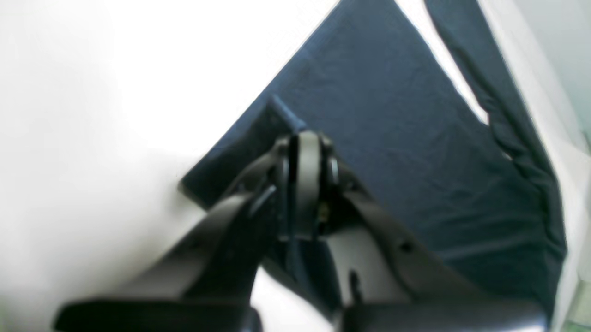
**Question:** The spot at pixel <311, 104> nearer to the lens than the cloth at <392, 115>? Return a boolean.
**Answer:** true

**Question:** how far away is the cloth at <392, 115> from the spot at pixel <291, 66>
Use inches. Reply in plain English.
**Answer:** From the spot at pixel <291, 66> to the cloth at <392, 115> it is 6 in.

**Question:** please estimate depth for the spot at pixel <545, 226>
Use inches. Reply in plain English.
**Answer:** The camera sees the spot at pixel <545, 226> at a depth of 17 in.

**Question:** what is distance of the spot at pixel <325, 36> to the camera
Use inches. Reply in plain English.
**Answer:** Seen from the camera, the spot at pixel <325, 36> lies at a depth of 11 in.

